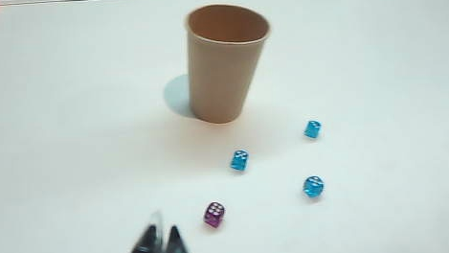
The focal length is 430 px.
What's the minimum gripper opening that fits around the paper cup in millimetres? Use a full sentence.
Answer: The real width of the paper cup is roughly 61 mm.
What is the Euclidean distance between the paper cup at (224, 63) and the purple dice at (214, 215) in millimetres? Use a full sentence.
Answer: Between the paper cup and the purple dice, the distance is 121 mm.
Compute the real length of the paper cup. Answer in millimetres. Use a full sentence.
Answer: The maximum extent of the paper cup is roughly 110 mm.
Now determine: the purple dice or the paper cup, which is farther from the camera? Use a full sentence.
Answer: From the camera's viewpoint, the farther of the purple dice and the paper cup is the paper cup.
